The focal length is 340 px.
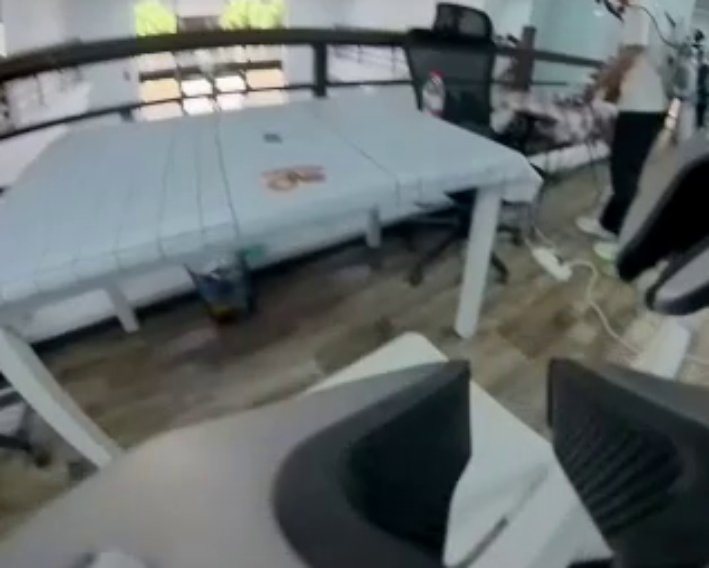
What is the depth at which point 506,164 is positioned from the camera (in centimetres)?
73.1

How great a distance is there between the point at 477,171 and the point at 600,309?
1012mm

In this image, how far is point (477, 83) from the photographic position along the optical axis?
4.296 feet

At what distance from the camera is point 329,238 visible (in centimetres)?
172.4

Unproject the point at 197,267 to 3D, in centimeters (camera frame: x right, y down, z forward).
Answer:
(-59.0, -4.4, 135.4)

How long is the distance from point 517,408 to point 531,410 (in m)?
0.045

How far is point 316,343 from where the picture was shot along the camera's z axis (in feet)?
4.391

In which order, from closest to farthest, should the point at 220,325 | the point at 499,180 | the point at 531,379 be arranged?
the point at 499,180 < the point at 531,379 < the point at 220,325

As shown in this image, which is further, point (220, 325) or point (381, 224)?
point (381, 224)

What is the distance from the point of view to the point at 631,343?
1.070 m

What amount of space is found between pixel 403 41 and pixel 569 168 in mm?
1947

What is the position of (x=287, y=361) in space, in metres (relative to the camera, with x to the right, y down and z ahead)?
(-0.239, 0.270, 1.293)

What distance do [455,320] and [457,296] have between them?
0.451 feet

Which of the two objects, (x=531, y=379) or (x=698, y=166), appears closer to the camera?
(x=698, y=166)

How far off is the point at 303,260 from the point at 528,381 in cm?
112.1

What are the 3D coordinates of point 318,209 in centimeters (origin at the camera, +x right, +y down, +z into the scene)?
(-6.5, -12.6, 60.5)

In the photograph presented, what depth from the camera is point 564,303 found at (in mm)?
1291

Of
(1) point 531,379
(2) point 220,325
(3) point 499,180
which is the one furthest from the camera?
(2) point 220,325

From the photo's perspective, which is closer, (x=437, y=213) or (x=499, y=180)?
(x=499, y=180)

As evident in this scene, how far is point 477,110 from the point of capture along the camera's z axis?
4.479 feet

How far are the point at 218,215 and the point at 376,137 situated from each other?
469mm

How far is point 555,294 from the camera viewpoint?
133.9cm

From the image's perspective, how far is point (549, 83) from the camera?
5.912 feet
